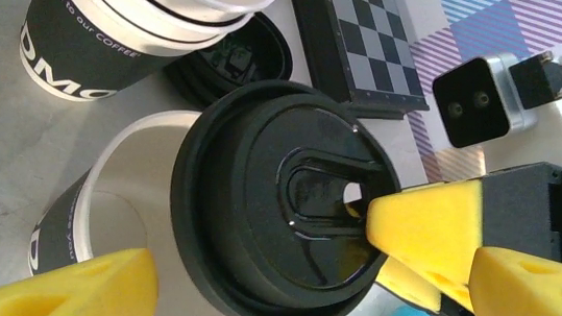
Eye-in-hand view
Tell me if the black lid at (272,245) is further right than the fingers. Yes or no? No
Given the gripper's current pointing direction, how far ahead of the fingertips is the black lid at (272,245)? 1 inch
